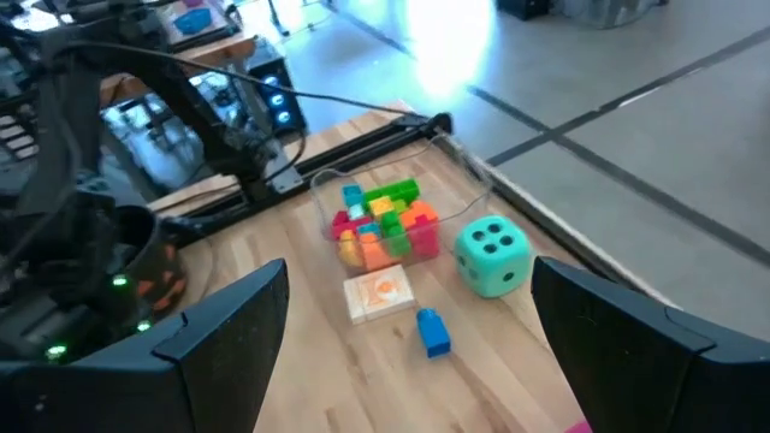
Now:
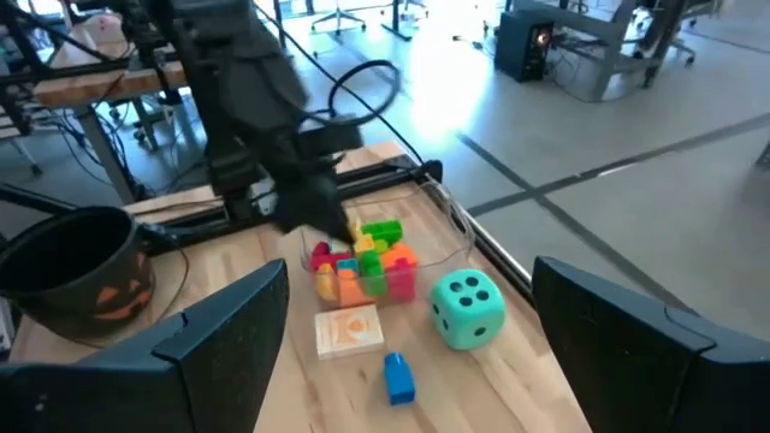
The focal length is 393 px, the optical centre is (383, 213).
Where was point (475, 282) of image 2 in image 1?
[498, 228]
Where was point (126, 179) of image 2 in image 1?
[146, 178]
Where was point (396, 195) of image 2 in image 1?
[408, 154]
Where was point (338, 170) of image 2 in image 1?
[348, 137]
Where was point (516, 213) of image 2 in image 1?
[537, 157]
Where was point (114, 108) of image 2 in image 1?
[124, 113]
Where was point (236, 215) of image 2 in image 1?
[253, 197]
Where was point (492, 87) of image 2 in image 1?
[497, 31]
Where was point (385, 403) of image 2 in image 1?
[423, 356]
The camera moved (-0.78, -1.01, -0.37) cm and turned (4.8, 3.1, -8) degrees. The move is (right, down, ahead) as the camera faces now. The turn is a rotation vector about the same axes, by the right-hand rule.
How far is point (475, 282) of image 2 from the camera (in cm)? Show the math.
Same point in image 1: (498, 228)
Lens distortion: small
With the camera's turn undone = (498, 228) rotated by (-4.8, -3.1, 8) degrees = (471, 275)
Parallax in y = 275 - 282 = -7 px, too small to triangulate
Depth by eye ≈ 54.7 cm
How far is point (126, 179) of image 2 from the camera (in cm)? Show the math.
Same point in image 1: (146, 178)
Lens distortion: small
With the camera's turn undone = (146, 178) rotated by (-4.8, -3.1, 8) degrees = (123, 175)
Parallax in y = 175 - 179 = -4 px, too small to triangulate
Depth by eye ≈ 161.3 cm
